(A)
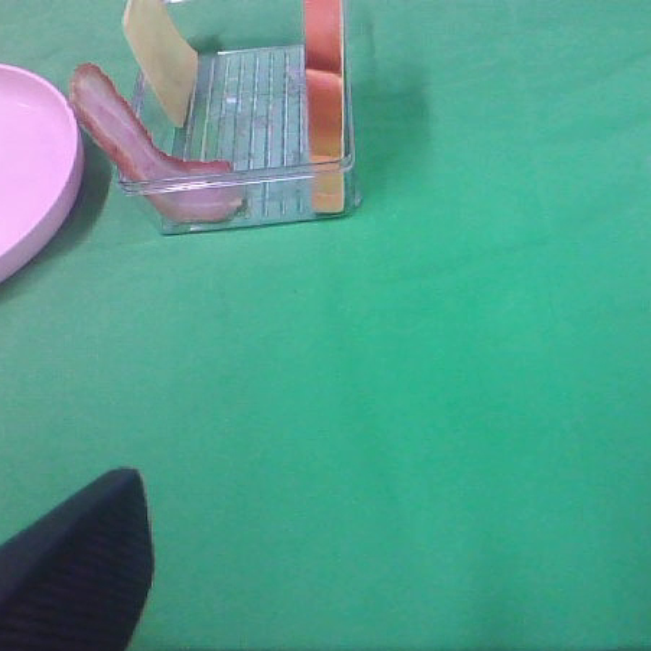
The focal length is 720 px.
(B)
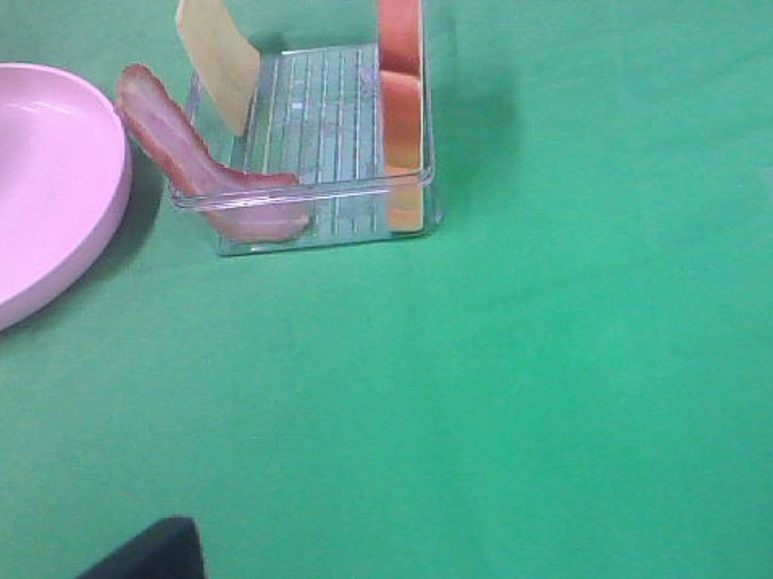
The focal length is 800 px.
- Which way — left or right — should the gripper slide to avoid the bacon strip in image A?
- Right.
